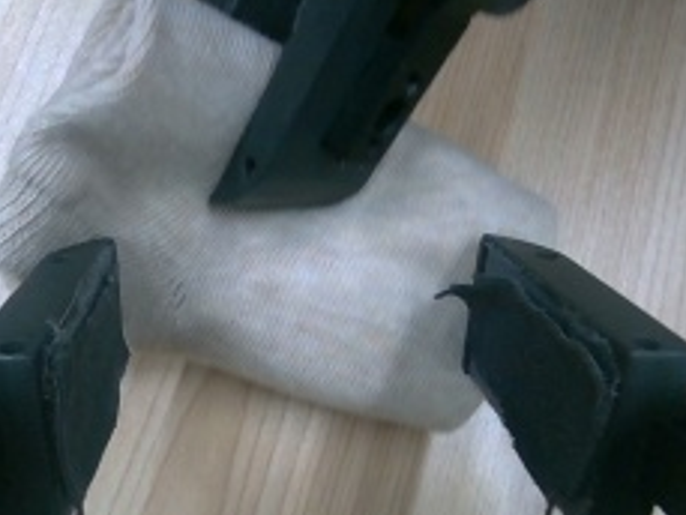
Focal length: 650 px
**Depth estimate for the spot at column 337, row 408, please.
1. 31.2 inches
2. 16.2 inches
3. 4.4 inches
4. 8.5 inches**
3.

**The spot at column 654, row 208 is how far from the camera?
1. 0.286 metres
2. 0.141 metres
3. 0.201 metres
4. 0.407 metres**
2.

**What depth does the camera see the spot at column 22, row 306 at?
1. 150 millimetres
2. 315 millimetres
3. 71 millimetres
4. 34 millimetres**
3.

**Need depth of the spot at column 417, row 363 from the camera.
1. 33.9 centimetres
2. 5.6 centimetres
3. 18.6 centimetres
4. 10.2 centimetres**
4.

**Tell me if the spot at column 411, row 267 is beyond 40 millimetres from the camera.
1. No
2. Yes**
2.

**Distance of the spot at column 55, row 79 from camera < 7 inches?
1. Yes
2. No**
1.

